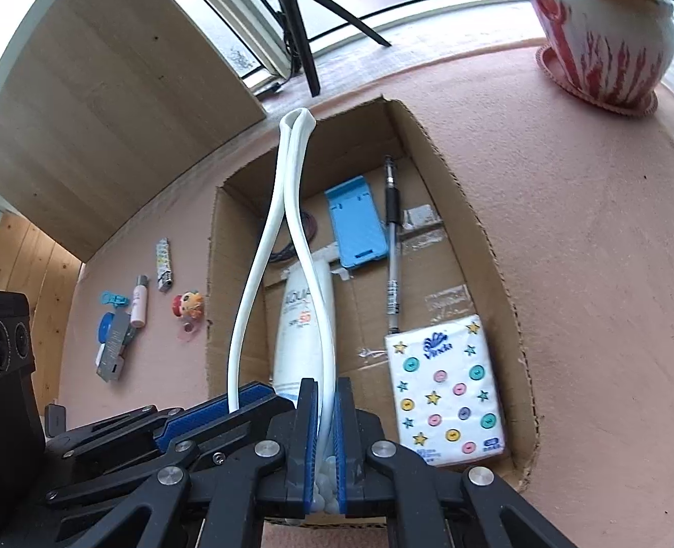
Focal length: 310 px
What's the range from the camera to the point at (483, 245)? Give it in centimetres. No need to be exact.
Answer: The camera is 14 centimetres from the point at (483, 245).
How far off is the point at (449, 141) from whoever took this picture? Give it in centimetres. No need to be exact.
Answer: Roughly 25 centimetres from the viewpoint.
Tell me if the point at (251, 246) is nearer to the camera than 44 centimetres. True or false?
Answer: true
Estimate depth: the point at (214, 387). Give it in centimetres. No need to be exact.
Answer: 17 centimetres.
Measure the straight-line distance from the point at (234, 233) to the point at (407, 231). Give it in centimetres. No need to be exact.
Answer: My estimate is 14 centimetres.
